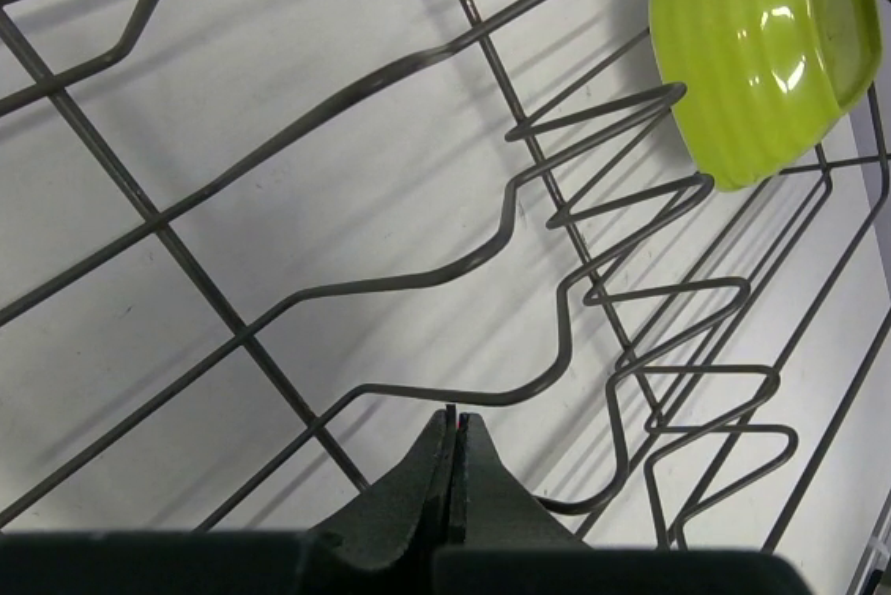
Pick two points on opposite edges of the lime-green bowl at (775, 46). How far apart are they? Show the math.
Real size ≈ 8.4 cm
Opposite edges: (663, 78), (872, 78)
Size in the image = 872 - 663 = 209 px
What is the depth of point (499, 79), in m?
0.21
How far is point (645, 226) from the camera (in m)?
0.26
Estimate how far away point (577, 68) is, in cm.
23.9
